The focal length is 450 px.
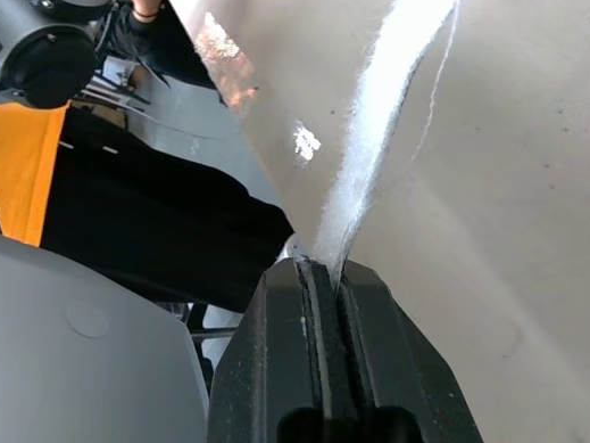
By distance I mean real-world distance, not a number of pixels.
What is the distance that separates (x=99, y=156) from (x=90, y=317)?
2.082 feet

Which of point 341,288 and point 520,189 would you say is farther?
point 520,189

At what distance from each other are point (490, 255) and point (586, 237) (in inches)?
0.94

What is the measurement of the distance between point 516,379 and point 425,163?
70 millimetres

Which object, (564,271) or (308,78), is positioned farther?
(308,78)

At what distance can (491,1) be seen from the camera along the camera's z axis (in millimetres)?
140

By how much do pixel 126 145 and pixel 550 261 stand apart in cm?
78.9

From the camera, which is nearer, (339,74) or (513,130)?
(513,130)

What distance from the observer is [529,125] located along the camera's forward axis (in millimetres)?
124

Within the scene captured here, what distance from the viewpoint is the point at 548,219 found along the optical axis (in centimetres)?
11.5

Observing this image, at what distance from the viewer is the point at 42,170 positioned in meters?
0.583

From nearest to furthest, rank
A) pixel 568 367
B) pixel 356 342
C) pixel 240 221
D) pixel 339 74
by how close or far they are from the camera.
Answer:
pixel 356 342 < pixel 568 367 < pixel 339 74 < pixel 240 221

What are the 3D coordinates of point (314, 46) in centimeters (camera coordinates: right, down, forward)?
(0.9, -8.5, 21.4)

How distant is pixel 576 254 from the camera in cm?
10.8

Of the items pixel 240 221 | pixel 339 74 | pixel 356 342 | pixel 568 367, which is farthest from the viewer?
pixel 240 221

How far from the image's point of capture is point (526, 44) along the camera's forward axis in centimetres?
12.9

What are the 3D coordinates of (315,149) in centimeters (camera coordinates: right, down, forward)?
(0.9, -3.2, 19.7)

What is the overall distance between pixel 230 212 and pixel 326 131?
690 millimetres

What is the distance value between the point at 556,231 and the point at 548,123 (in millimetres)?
30

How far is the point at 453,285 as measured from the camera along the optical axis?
131 mm

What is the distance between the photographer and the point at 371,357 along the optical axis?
0.205 feet

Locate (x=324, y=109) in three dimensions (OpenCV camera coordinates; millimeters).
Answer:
(13, -50, 198)

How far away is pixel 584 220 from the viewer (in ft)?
0.356
